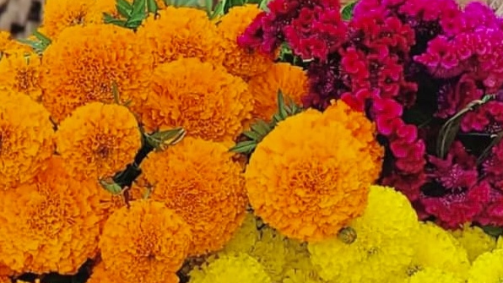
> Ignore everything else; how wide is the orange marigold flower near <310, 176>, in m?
0.072 m
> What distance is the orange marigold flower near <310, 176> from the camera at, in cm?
107.0 cm
